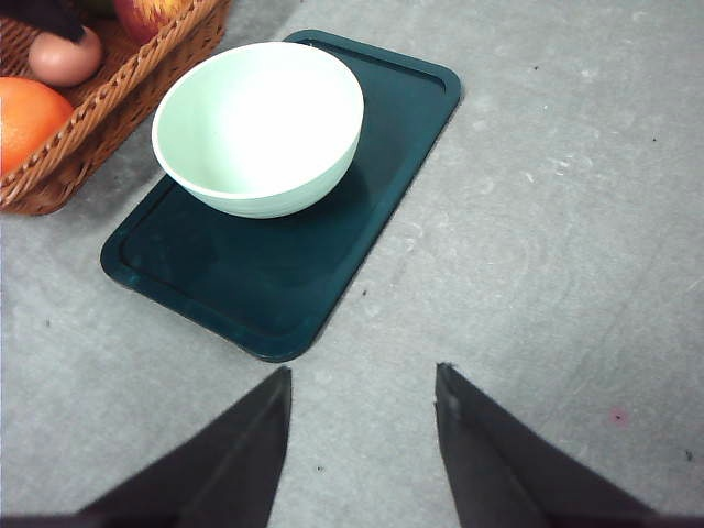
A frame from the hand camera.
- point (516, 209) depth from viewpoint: 13.4 inches.
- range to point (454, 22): 17.2 inches.
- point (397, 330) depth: 12.0 inches.
